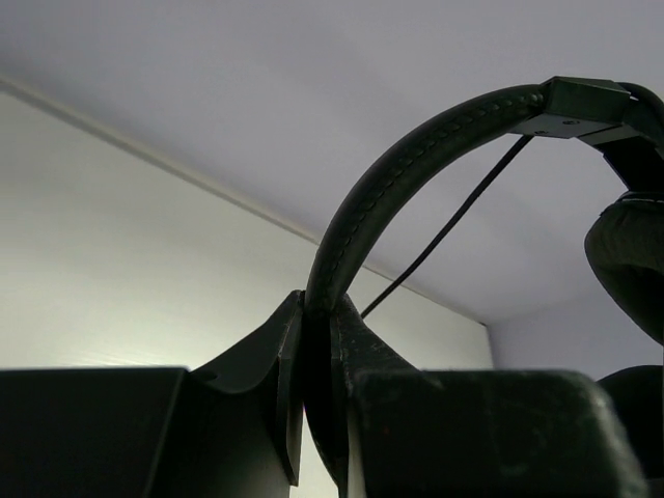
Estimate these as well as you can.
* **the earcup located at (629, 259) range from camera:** 0.142 m
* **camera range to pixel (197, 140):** 0.538 m
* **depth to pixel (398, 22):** 0.399 m
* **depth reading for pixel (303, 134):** 0.526 m
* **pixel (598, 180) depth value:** 0.590 m
